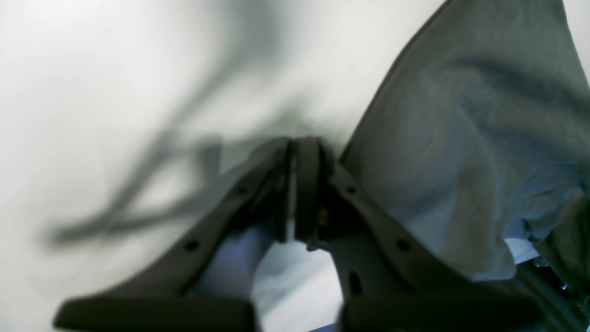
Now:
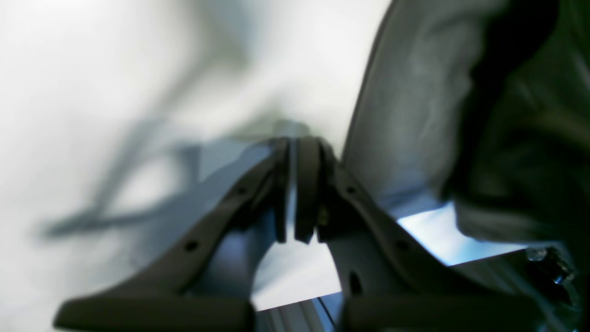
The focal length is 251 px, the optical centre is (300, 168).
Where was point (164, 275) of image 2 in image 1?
on the gripper
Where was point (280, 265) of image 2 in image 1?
hidden
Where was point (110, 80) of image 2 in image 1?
out of view
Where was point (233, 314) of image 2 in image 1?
on the gripper
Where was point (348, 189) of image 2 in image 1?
on the gripper
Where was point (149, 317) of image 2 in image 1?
on the gripper
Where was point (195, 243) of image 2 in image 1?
on the gripper
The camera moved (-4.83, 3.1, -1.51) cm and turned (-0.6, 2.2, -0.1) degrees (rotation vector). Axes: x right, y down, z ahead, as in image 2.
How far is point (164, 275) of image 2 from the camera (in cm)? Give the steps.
In image 1: it moves with the camera, so can't triangulate
Depth by eye ≈ 5.4 cm
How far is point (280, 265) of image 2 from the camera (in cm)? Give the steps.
In image 1: hidden, so can't triangulate
Depth by eye ≈ 18.6 cm
